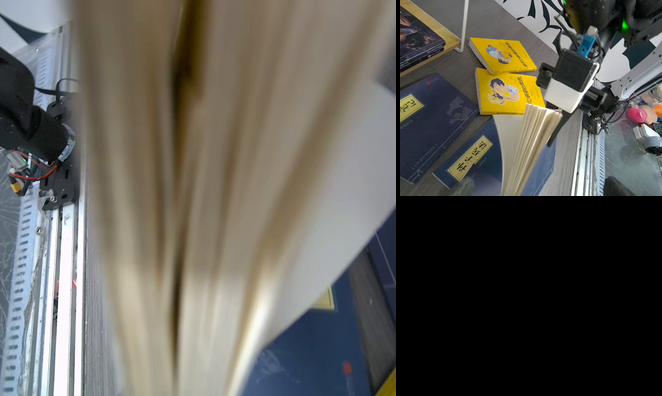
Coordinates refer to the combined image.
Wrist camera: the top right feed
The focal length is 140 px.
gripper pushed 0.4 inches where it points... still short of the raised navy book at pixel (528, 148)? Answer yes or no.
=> Yes
